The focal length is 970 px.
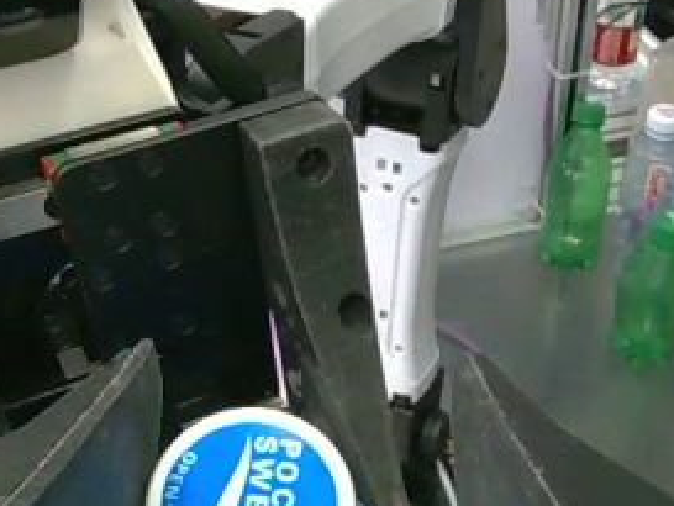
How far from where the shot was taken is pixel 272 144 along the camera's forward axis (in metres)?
0.196

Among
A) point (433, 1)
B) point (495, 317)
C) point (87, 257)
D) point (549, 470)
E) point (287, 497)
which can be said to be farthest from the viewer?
point (495, 317)

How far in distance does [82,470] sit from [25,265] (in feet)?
0.369

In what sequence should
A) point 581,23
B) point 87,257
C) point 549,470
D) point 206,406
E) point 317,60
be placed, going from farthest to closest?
point 581,23 > point 317,60 > point 206,406 > point 87,257 > point 549,470

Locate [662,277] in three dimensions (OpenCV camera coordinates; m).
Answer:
(0.274, 0.021, 0.808)

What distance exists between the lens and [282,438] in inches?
5.74

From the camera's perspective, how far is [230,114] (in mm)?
208

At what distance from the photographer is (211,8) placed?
0.370m

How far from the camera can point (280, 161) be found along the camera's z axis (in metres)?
0.198

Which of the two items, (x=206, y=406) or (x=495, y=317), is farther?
(x=495, y=317)

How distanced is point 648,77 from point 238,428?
2.785ft

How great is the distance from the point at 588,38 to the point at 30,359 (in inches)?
29.81

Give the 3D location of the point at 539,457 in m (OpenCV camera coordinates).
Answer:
(0.021, 0.021, 0.099)

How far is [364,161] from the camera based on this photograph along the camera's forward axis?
1.937 ft

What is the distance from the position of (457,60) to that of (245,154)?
1.176ft

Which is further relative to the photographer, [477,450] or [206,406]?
[206,406]

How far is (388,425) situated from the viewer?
20.7cm

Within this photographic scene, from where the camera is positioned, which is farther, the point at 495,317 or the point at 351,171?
the point at 495,317

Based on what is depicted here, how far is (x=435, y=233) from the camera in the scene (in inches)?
24.55

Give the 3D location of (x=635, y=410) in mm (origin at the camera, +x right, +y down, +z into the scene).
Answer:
(258, 137, 832)

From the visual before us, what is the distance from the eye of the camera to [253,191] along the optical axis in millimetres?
210

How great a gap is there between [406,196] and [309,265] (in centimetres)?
39.5

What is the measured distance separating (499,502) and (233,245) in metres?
0.129
